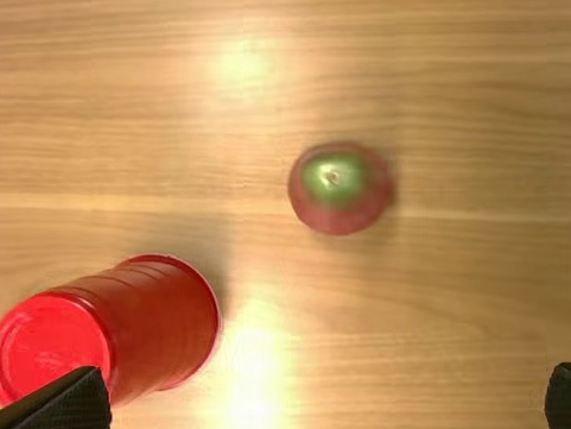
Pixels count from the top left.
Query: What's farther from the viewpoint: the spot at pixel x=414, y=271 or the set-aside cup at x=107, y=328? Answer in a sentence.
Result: It's the spot at pixel x=414, y=271.
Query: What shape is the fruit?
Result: The fruit is round.
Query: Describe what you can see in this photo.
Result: A red plastic cup lies on its side on a light wooden surface, and a red and green fruit sits by itself nearby. Bright patches of light reflect off the wood, and dark gripper tips show at the bottom corners.
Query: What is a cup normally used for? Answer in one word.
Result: Drinking
